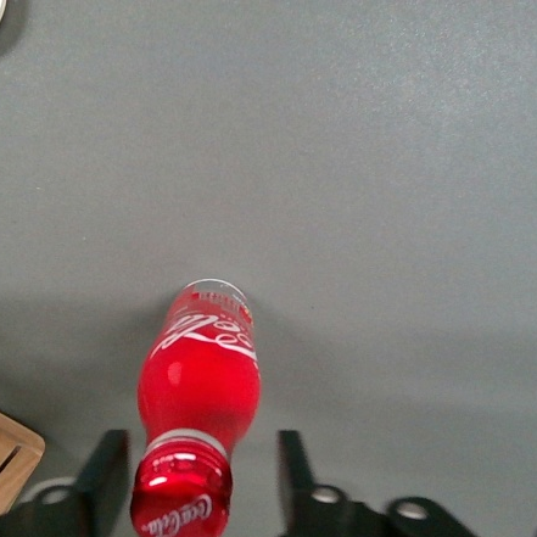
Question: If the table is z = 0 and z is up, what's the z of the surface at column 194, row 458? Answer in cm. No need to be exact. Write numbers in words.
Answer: eighteen centimetres

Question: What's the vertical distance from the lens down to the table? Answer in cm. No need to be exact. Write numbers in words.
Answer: twenty-nine centimetres

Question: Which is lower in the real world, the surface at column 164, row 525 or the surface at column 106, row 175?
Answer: the surface at column 106, row 175

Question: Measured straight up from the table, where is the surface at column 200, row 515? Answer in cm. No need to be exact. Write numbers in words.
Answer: nineteen centimetres

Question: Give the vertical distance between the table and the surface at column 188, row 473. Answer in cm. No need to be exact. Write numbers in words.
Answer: eighteen centimetres

